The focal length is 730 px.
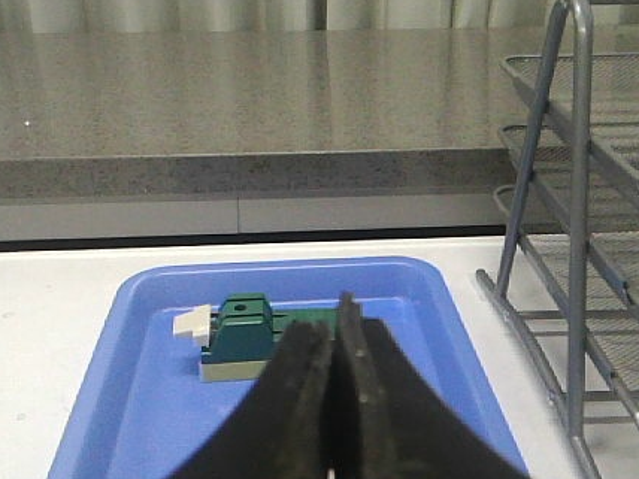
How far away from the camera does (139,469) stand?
1.483 ft

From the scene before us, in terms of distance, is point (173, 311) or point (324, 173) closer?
point (173, 311)

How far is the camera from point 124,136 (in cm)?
74.3

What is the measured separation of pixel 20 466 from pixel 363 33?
957 millimetres

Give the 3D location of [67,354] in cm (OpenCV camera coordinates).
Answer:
(-19.1, 8.7, 56.8)

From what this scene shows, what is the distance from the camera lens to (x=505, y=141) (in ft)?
2.068

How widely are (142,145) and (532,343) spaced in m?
0.412

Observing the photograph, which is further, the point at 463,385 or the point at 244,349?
the point at 244,349

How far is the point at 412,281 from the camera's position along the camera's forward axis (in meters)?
0.614

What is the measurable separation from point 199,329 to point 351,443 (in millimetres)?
434

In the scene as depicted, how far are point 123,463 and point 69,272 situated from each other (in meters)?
0.271

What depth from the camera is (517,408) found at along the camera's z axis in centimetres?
50.5

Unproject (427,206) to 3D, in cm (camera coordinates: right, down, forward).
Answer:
(10.8, -3.3, 72.9)

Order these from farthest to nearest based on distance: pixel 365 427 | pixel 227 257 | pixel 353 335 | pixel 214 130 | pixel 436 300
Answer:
1. pixel 214 130
2. pixel 227 257
3. pixel 436 300
4. pixel 353 335
5. pixel 365 427

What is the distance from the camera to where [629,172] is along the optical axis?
0.369m

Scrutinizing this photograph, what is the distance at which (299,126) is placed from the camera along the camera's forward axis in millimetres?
769

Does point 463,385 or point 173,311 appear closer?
point 463,385

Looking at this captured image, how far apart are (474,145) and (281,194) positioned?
0.194 m

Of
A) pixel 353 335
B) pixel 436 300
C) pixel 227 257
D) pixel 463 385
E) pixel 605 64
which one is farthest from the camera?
pixel 227 257

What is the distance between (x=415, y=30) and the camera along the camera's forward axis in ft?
4.091

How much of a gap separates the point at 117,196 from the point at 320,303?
0.770ft

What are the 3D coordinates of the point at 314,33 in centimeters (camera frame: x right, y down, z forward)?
(-0.9, -35.4, 124.3)

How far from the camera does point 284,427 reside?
8.1cm
